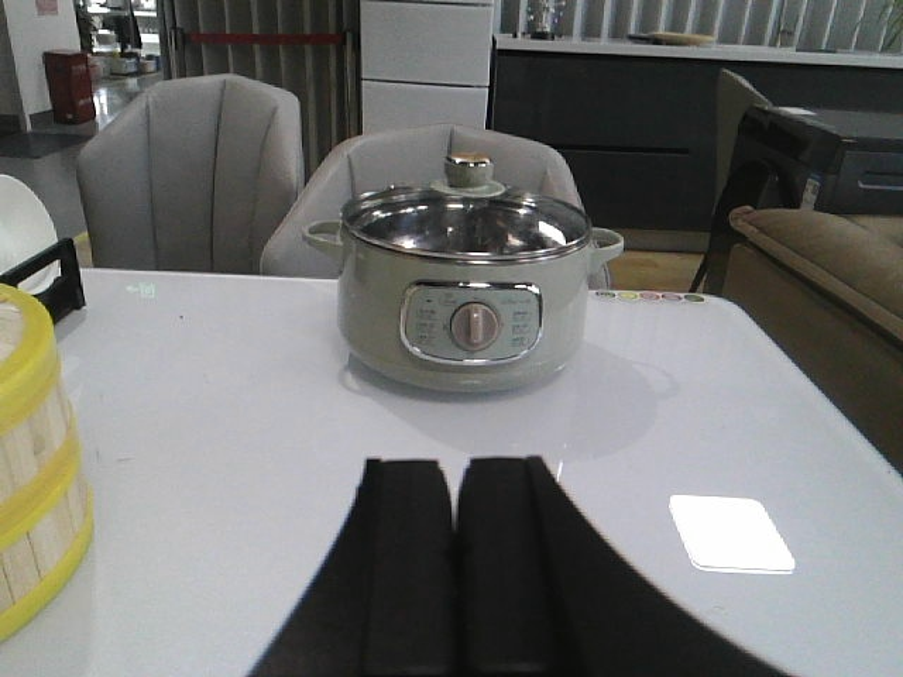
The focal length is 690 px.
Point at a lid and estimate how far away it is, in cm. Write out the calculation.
Location: (515, 224)
Edge pixels: (346, 224), (589, 224)
Size in the image = 589 - 346 = 243 px
Physical size ≈ 22.6 cm
Distance = focal length × physical size / size in the image = 690 × 22.6 / 243 = 64.2 cm
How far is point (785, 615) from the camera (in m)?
0.423
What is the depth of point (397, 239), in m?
0.593
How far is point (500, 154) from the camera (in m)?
1.015
